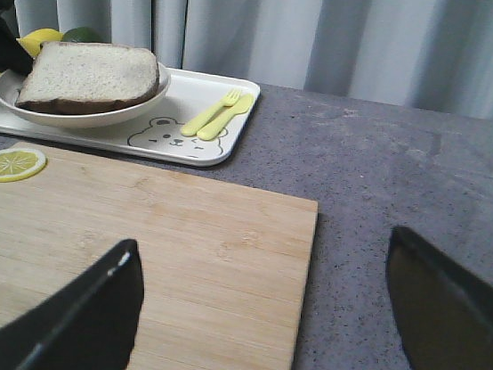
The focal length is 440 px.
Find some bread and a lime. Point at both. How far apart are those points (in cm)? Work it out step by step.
Bread: at (76, 78), depth ≈ 52.2 cm
Lime: at (83, 35), depth ≈ 67.1 cm
Gap across the image ≈ 10.1 cm
Depth gap = 67.1 - 52.2 = 14.9 cm
Straight-line distance = sqrt(gap across the image^2 + depth gap^2) = sqrt(10.1^2 + 14.9^2) = 18.0 cm
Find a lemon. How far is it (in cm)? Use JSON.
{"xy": [4, 165], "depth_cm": 42.0}
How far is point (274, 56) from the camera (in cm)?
77.1
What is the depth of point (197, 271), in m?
0.33
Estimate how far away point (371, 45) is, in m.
0.73
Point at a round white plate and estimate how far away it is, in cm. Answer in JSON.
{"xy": [8, 85], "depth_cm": 54.1}
